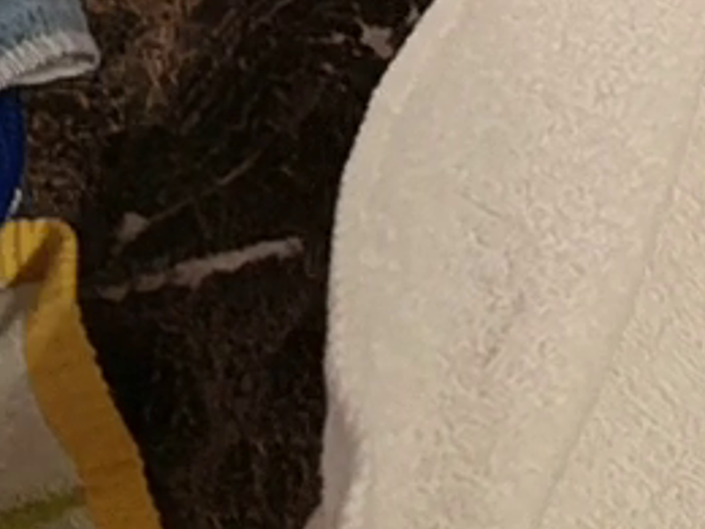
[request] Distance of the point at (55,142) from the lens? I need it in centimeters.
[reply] 22.6
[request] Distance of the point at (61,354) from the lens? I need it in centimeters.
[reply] 18.0
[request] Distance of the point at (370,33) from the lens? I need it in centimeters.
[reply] 23.5
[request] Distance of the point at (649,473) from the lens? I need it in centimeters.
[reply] 20.3
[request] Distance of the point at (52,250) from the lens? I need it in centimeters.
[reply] 19.8
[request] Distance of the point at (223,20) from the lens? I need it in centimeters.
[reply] 23.6
